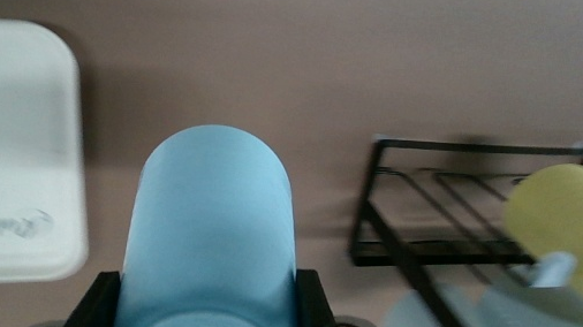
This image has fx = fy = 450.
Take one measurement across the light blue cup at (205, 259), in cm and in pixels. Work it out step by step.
Actual span ~ 5.6 cm
Endpoints: (126, 259), (294, 259)
Span in the image = 294 - 126 = 168 px
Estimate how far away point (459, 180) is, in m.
0.43
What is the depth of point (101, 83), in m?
0.34
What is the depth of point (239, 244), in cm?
13.9
